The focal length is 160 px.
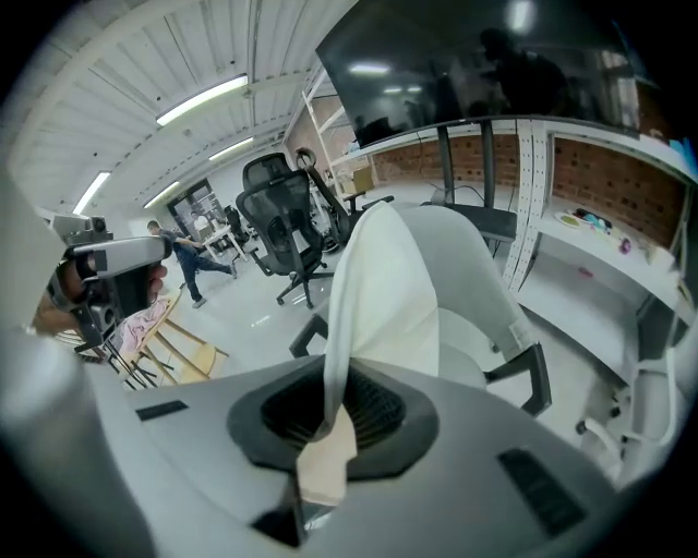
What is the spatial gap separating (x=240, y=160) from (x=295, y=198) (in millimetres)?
4763

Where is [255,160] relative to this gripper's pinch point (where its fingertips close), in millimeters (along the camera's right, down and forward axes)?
(-467, -727, 651)

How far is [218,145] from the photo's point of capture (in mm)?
2752

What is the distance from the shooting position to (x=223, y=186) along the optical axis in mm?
3925

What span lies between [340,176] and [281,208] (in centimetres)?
94.0

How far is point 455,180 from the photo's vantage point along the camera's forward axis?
1.18 m

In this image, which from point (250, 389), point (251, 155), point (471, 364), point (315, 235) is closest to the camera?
point (250, 389)

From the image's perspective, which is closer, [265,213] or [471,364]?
[471,364]

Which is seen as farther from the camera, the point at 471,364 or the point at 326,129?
the point at 326,129

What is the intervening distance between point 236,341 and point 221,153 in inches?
168.19

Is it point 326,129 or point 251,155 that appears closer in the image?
point 326,129

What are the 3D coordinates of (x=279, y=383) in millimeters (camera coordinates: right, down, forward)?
(-29, 51, 71)

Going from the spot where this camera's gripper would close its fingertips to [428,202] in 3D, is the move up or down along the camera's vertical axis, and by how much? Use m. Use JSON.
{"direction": "up", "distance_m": 0.474}

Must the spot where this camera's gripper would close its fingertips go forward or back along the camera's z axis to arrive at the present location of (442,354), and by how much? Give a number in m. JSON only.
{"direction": "forward", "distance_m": 0.294}

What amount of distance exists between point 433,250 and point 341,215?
0.91m

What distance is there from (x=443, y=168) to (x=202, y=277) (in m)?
4.94

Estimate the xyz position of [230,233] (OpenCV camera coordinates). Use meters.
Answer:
(-2.106, -0.886, 2.807)

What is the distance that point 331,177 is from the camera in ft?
10.25

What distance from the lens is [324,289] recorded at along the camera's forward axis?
61.44 inches

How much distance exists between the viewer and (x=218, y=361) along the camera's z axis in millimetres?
1228

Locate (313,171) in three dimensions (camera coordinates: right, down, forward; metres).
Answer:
(-0.167, -0.700, 0.953)

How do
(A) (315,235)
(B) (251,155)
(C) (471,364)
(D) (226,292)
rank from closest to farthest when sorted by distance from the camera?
(C) (471,364), (A) (315,235), (D) (226,292), (B) (251,155)

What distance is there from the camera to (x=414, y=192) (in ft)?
3.81

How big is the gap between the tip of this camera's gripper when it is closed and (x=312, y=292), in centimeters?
149.0

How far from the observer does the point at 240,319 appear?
1.61m

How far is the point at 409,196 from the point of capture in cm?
111.1

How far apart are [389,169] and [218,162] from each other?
15.566 feet
